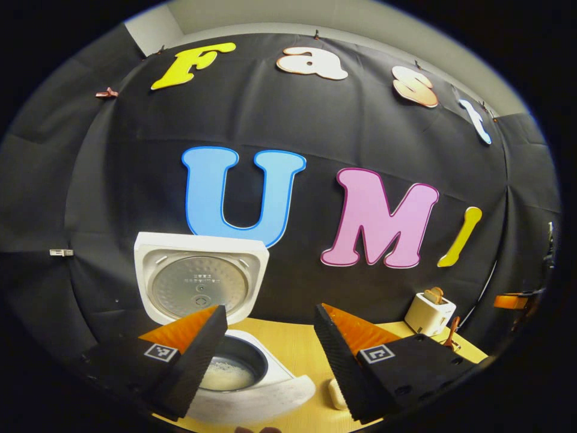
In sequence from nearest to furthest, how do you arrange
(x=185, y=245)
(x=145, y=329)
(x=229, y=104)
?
(x=185, y=245) < (x=229, y=104) < (x=145, y=329)

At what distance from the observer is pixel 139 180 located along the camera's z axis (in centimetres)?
45.9

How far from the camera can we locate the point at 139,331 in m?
0.49

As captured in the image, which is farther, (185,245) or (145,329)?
(145,329)

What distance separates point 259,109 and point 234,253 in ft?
1.46

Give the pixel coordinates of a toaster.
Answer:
[429,313]

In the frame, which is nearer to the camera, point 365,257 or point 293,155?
point 293,155

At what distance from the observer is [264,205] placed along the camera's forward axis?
49.8 cm

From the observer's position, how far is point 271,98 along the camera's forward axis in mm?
462

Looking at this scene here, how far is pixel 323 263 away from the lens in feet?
1.78

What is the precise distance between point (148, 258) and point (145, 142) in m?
0.47

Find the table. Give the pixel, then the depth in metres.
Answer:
(299, 342), 0.516 metres

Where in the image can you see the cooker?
(249, 385)

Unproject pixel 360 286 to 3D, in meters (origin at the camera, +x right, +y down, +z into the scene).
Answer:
(0.242, 0.259, 0.565)

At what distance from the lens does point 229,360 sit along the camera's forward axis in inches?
12.77

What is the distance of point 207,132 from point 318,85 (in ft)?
1.23

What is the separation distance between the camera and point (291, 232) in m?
0.52

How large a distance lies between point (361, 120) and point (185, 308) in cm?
70.7

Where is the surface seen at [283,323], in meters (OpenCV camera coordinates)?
(-0.008, 0.459, 0.622)

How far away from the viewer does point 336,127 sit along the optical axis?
1.572ft
